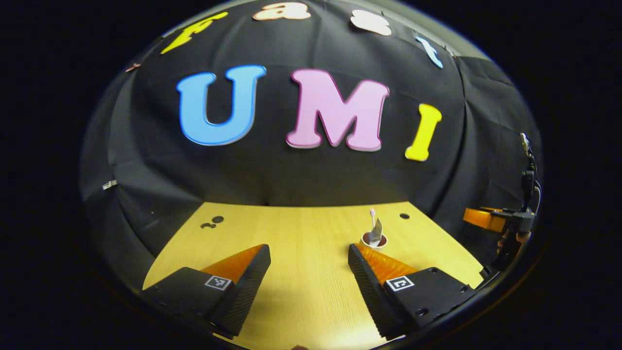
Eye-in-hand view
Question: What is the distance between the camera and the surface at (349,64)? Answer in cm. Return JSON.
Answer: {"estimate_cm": 33.1}

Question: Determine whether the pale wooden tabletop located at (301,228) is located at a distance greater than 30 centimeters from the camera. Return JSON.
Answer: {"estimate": true}

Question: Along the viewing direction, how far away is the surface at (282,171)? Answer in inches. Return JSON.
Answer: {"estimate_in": 19.9}

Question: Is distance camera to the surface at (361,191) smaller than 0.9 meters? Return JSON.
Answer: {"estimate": true}

